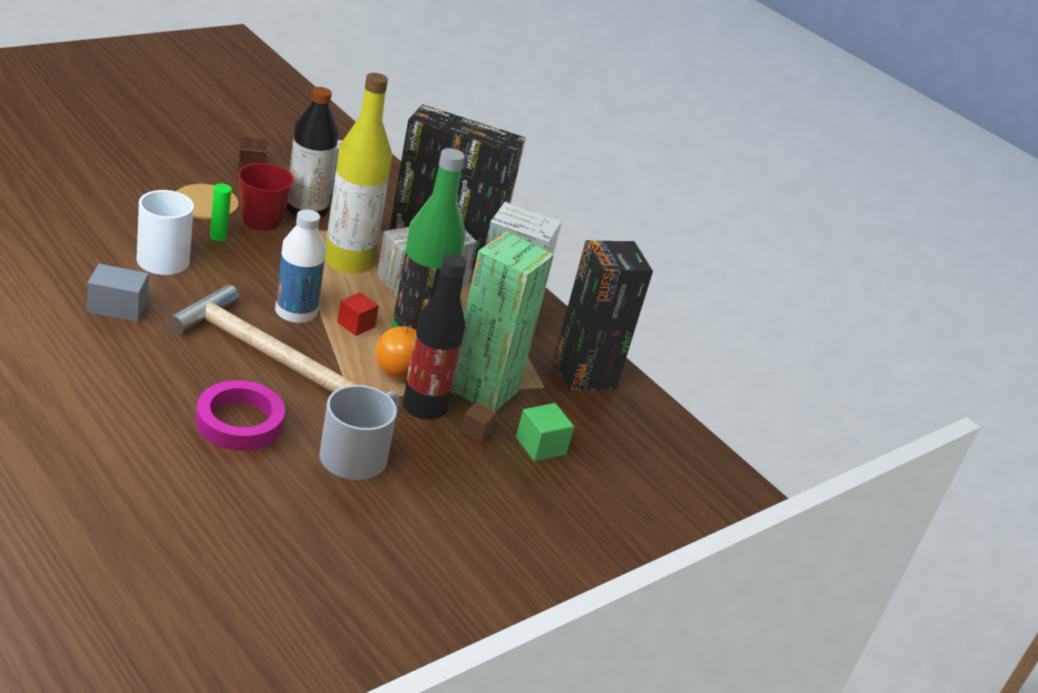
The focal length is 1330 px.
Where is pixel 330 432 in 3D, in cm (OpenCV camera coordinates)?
(-22.6, 10.4, 160.1)

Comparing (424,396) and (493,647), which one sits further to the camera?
(424,396)

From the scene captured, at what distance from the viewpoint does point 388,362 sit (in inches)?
69.48

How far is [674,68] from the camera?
4843mm

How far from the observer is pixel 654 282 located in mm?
3613

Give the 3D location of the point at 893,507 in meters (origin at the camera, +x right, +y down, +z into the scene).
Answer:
(0.420, 0.181, 1.496)

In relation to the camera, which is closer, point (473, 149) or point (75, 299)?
point (75, 299)

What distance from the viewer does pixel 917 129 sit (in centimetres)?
484.5

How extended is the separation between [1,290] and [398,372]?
0.543 metres

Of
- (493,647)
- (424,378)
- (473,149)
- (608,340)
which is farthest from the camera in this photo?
(473,149)

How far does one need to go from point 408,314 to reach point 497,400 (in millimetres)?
172

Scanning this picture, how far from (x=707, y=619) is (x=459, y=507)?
1.282 feet

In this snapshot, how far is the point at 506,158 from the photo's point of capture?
194.4 cm

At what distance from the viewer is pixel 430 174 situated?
1993 mm

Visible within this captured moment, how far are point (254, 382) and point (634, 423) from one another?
51.6 centimetres

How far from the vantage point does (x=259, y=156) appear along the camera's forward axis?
7.026 ft

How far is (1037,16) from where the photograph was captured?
4.715 metres
